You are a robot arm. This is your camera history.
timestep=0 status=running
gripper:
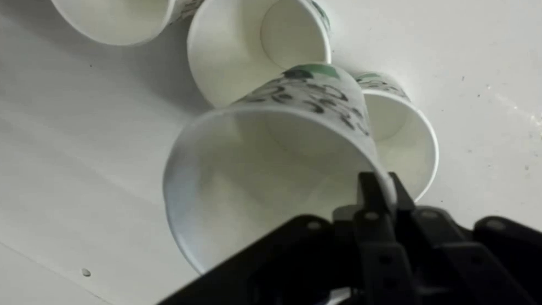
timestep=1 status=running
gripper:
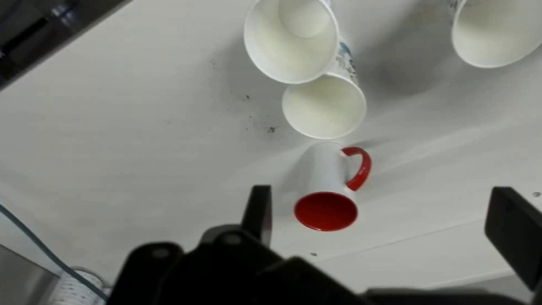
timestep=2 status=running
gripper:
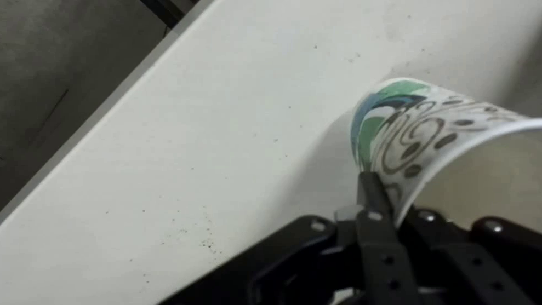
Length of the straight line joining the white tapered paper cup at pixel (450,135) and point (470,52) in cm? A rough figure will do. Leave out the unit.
14
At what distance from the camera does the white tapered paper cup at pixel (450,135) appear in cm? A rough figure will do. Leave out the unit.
13
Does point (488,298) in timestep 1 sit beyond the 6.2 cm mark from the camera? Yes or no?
Yes
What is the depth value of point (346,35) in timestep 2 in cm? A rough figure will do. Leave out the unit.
23
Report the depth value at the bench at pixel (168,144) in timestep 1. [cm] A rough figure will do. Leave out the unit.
64
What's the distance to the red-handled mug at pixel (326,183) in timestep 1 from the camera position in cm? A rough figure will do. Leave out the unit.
52
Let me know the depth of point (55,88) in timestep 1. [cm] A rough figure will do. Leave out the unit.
59
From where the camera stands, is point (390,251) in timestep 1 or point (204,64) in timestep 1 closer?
point (204,64) in timestep 1
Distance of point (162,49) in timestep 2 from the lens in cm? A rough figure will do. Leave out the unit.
23
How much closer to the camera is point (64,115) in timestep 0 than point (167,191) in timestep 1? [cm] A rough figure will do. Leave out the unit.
28
